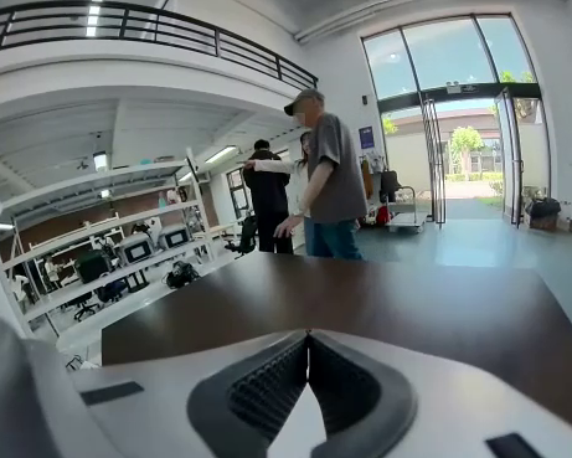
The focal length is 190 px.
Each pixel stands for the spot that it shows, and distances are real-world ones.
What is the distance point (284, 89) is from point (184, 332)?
3.15m

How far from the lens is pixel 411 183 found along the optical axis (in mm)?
3268

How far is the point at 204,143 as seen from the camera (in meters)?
3.67

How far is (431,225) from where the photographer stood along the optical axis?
9.590 ft

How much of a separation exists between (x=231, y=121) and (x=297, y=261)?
10.454 feet

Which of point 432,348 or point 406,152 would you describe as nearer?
point 432,348

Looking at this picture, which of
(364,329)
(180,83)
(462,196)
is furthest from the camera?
(462,196)

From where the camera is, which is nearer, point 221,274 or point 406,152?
point 221,274

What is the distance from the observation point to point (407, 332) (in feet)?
1.00

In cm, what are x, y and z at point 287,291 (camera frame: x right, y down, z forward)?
(0.2, 20.4, 59.5)

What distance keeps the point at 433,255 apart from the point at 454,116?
2872 mm

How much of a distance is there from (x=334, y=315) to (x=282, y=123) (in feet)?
13.78

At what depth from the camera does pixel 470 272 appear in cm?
38.7

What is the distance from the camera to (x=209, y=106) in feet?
7.99

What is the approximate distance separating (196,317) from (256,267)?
1.144ft

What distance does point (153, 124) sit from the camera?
2384mm

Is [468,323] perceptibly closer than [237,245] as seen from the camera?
Yes

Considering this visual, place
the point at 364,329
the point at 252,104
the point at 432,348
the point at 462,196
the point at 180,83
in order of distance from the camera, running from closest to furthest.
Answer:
the point at 432,348 < the point at 364,329 < the point at 180,83 < the point at 252,104 < the point at 462,196

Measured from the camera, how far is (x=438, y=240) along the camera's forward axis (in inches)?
89.09

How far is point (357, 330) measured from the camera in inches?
14.02

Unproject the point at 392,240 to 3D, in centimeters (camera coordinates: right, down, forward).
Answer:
(172.0, 17.1, 271.7)

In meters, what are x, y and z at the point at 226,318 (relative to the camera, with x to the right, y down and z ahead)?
(-0.181, 0.261, 0.513)

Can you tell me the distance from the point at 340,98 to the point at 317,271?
164.48 inches
